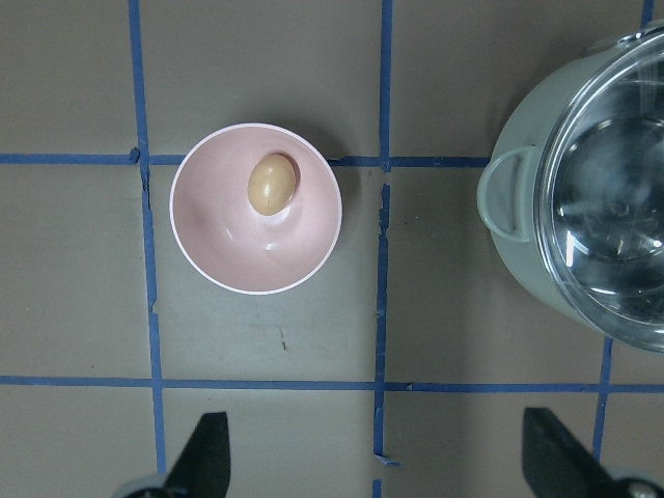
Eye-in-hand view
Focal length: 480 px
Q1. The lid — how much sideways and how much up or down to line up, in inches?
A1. 9.0 to the right / 3.6 up

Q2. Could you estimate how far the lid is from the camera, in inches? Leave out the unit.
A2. 17.1

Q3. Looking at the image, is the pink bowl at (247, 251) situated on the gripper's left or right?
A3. left

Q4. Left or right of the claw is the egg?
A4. left

